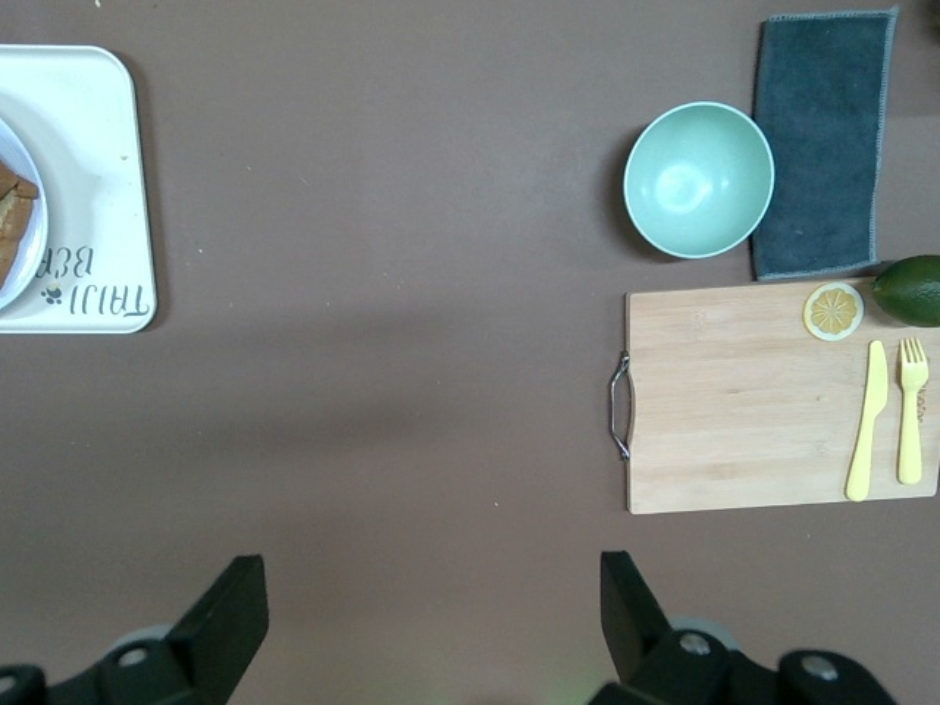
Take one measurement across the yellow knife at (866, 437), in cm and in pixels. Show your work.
Real size: about 16.4 cm
Opposite edges: (856, 500), (882, 347)
Size in the image = sqrt((882 - 856)^2 + (500 - 347)^2) = 155 px
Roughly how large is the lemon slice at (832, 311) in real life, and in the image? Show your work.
Real size: about 5.8 cm
Opposite edges: (812, 333), (855, 289)
Size in the image = sqrt((855 - 812)^2 + (333 - 289)^2) = 62 px
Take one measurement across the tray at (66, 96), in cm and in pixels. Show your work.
Real size: about 27.0 cm
Opposite edges: (78, 46), (78, 332)
Size in the image = 332 - 46 = 286 px
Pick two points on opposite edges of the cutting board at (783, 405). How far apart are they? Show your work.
Real size: about 23.4 cm
Opposite edges: (776, 284), (789, 504)
Size in the image = sqrt((789 - 776)^2 + (504 - 284)^2) = 220 px
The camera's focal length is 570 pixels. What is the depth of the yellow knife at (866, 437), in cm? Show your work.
Distance from the camera = focal length * real size / size in the image = 570 * 16.4 / 155 = 60.3 cm
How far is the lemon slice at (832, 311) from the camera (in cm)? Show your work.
Distance from the camera = focal length * real size / size in the image = 570 * 5.8 / 62 = 53.3 cm
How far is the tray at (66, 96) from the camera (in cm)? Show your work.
Distance from the camera = focal length * real size / size in the image = 570 * 27.0 / 286 = 53.8 cm
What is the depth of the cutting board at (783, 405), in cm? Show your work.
Distance from the camera = focal length * real size / size in the image = 570 * 23.4 / 220 = 60.6 cm
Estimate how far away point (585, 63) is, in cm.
52.4
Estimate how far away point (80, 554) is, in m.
0.622
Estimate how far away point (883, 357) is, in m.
0.566
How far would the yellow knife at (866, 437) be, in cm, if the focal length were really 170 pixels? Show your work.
Distance from the camera = focal length * real size / size in the image = 170 * 16.4 / 155 = 18.0 cm
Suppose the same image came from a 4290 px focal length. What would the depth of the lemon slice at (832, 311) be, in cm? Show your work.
Distance from the camera = focal length * real size / size in the image = 4290 * 5.8 / 62 = 401.3 cm
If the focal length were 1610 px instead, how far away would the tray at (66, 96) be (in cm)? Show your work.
Distance from the camera = focal length * real size / size in the image = 1610 * 27.0 / 286 = 152.0 cm
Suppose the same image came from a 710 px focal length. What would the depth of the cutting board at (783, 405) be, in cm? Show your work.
Distance from the camera = focal length * real size / size in the image = 710 * 23.4 / 220 = 75.5 cm
